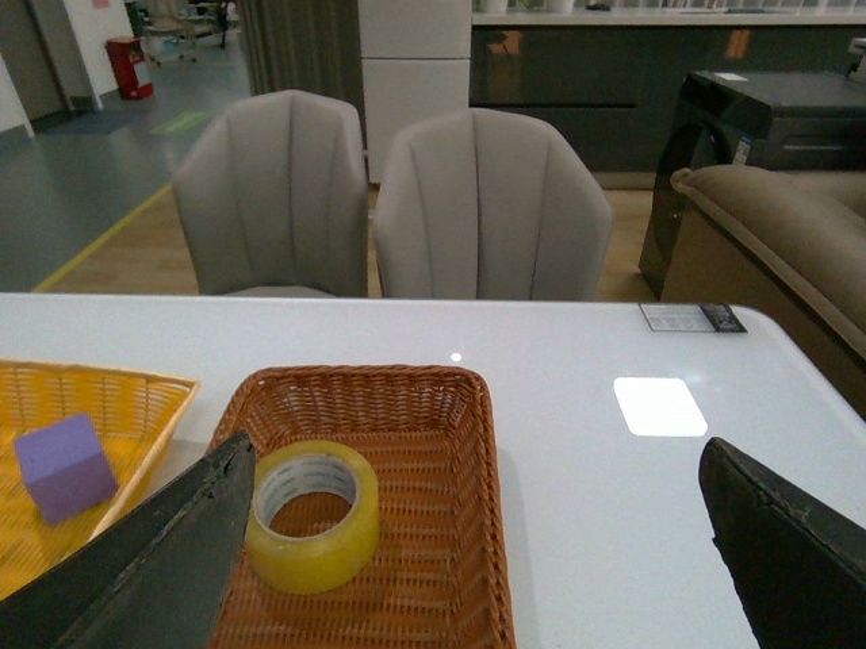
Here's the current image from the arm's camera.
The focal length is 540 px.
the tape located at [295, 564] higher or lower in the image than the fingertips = Lower.
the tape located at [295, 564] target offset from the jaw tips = 108 millimeters to the left, 270 millimeters down, 175 millimeters forward.
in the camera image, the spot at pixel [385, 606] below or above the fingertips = Below.
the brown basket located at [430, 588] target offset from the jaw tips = 11 millimeters to the left, 314 millimeters down, 186 millimeters forward.
